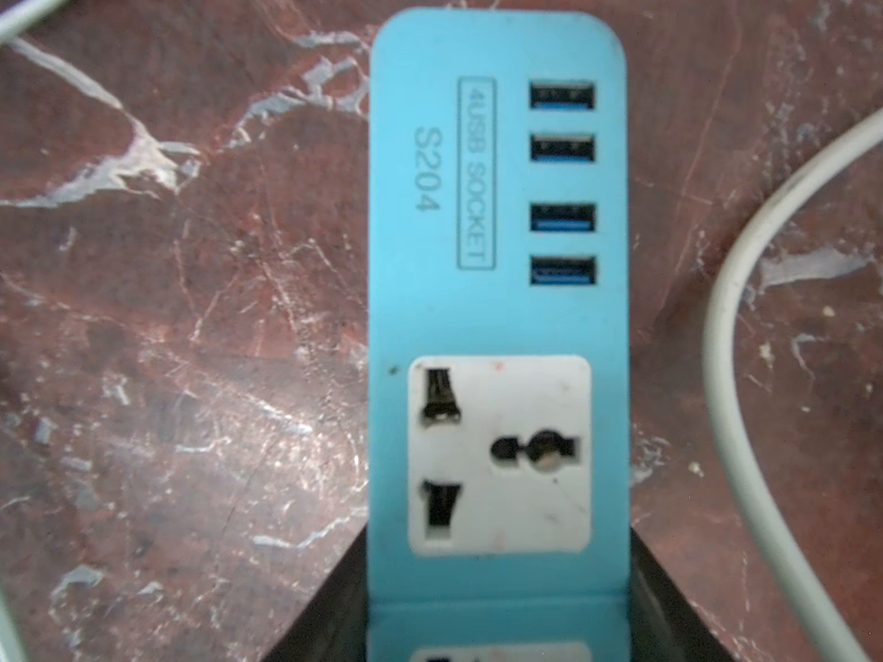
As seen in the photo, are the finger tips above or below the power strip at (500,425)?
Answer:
below
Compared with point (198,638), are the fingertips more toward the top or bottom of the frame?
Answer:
top
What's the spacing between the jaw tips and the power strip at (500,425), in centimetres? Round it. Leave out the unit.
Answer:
4
